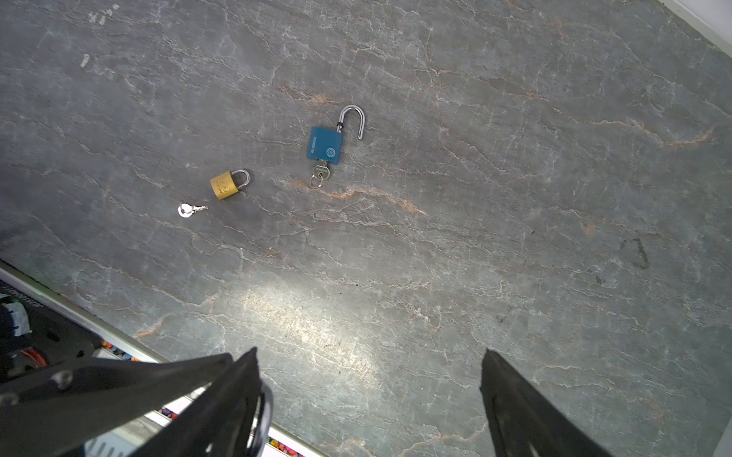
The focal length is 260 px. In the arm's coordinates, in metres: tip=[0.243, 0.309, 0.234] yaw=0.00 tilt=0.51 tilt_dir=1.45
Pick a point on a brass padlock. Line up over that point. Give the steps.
Brass padlock: at (228, 183)
Going straight down, the gripper lands at: (355, 271)
Error right in the picture ≈ -0.148 m
Error up in the picture ≈ 0.100 m
Picture right, in the arm's axes = (cos(yaw), sin(yaw)) = (cos(0.00), sin(0.00)) = (1.000, 0.000)
Picture up, in the arm's axes = (-sin(yaw), cos(yaw)) = (0.000, 1.000)
Move = error right * picture right + error up * picture up = -0.148 * (1.000, 0.000) + 0.100 * (0.000, 1.000) = (-0.148, 0.100) m
Goal = tip + move = (0.243, 0.309) + (-0.148, 0.100) = (0.095, 0.409) m
Distance to move = sqrt((-0.148)^2 + 0.100^2) = 0.179 m
Lined up before the move (within 0.02 m)? 0.179 >= 0.02, so no
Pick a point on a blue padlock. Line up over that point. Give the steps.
Blue padlock: at (324, 144)
Going straight down, the gripper lands at: (355, 271)
Error right in the picture ≈ -0.036 m
Error up in the picture ≈ 0.143 m
Picture right, in the arm's axes = (cos(yaw), sin(yaw)) = (cos(0.00), sin(0.00)) = (1.000, 0.000)
Picture up, in the arm's axes = (-sin(yaw), cos(yaw)) = (0.000, 1.000)
Move = error right * picture right + error up * picture up = -0.036 * (1.000, 0.000) + 0.143 * (0.000, 1.000) = (-0.036, 0.143) m
Goal = tip + move = (0.243, 0.309) + (-0.036, 0.143) = (0.207, 0.452) m
Distance to move = sqrt((-0.036)^2 + 0.143^2) = 0.147 m
Lined up before the move (within 0.02 m)? 0.147 >= 0.02, so no
